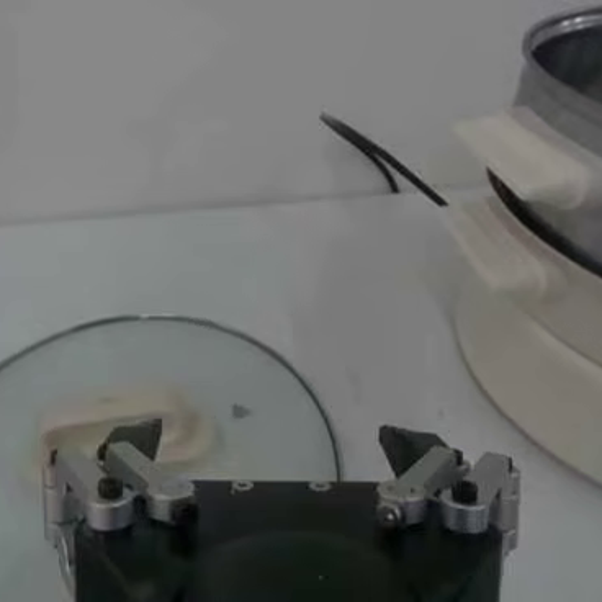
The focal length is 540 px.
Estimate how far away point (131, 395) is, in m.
0.31
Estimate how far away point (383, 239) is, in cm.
54.6
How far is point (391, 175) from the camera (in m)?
0.60
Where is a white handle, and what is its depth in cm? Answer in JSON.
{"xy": [555, 174], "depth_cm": 25.3}
